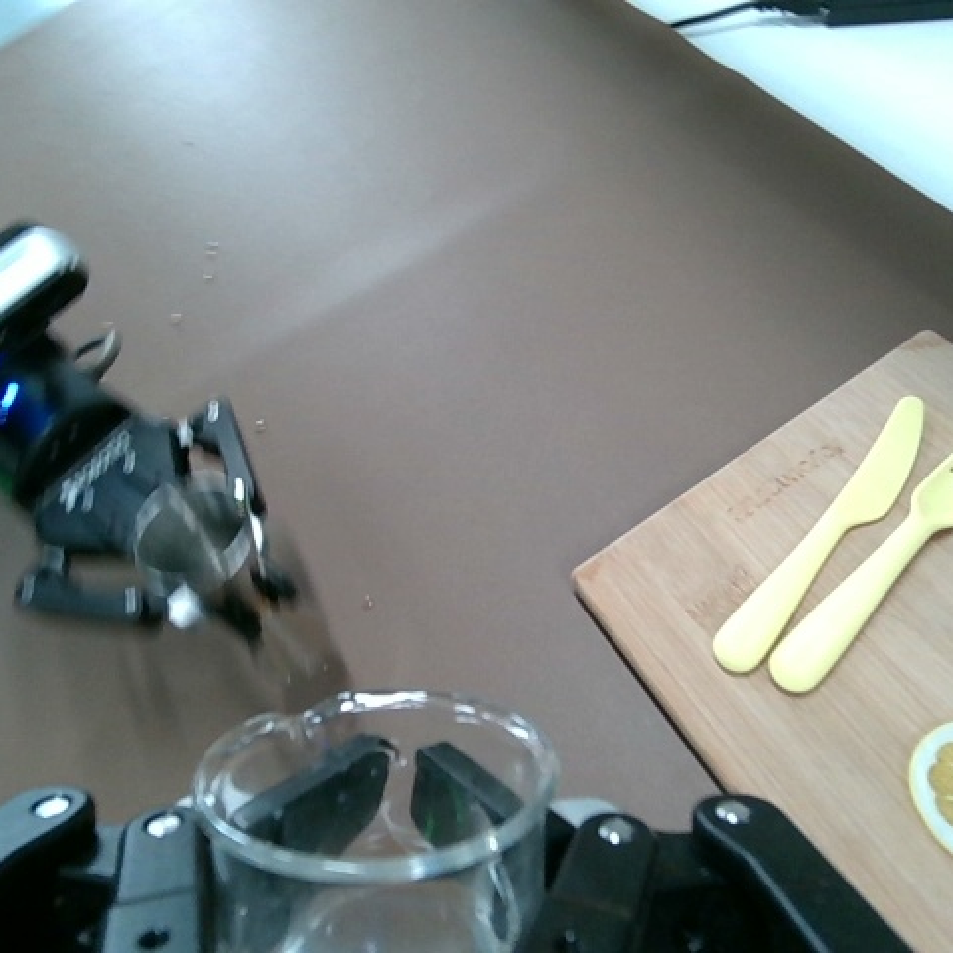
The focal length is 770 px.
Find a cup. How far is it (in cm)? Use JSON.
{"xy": [374, 818], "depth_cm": 13.3}
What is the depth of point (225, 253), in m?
0.637
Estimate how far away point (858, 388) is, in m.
0.407
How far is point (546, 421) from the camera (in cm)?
47.1
